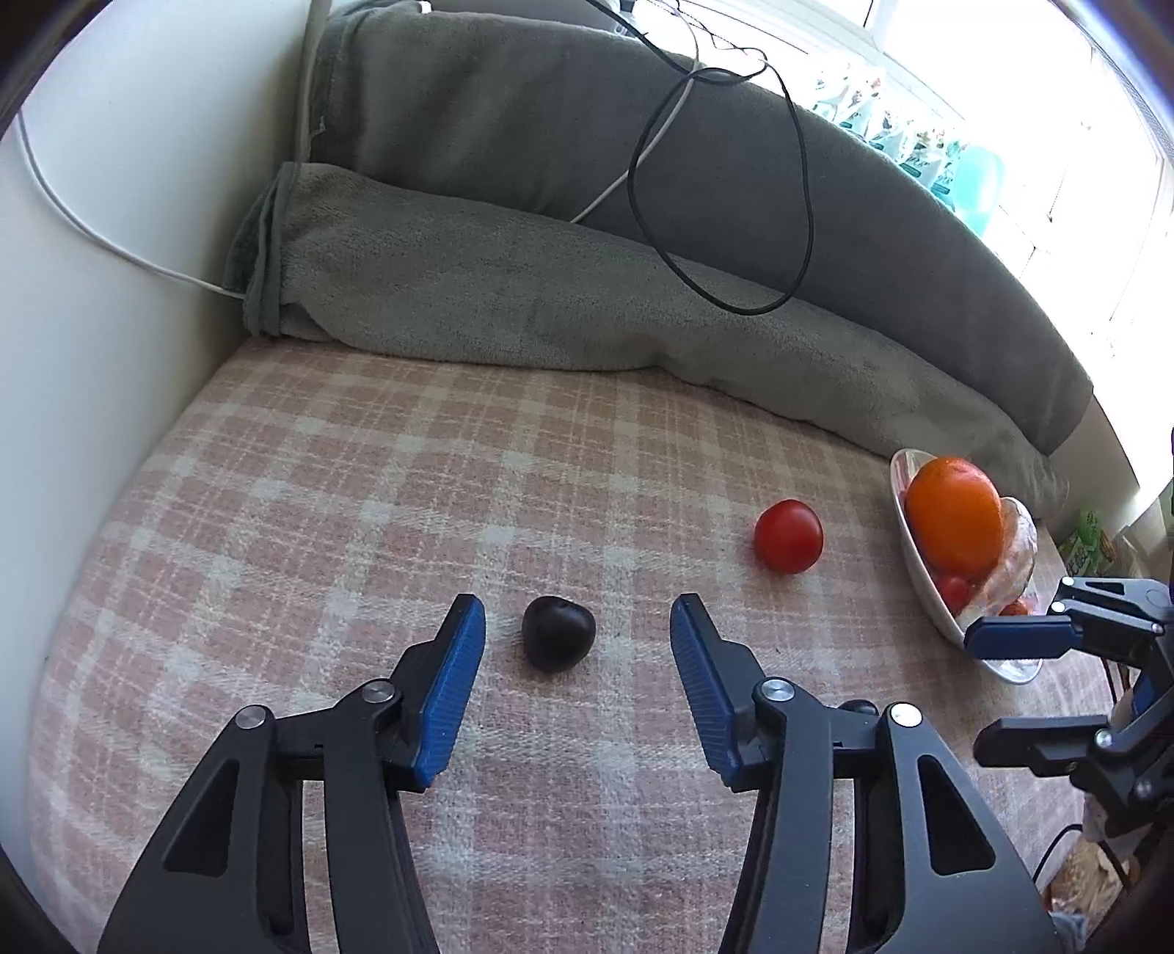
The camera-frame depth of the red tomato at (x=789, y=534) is 180 millimeters.
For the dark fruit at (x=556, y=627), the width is 23 millimeters.
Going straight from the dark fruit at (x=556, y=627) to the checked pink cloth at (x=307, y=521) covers 102 millimeters.
